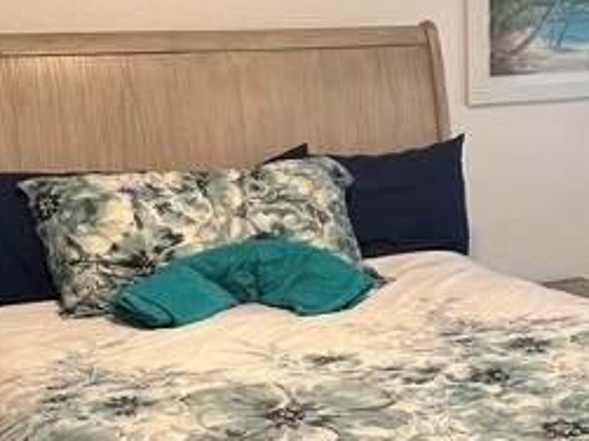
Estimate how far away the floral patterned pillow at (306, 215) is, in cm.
320.9
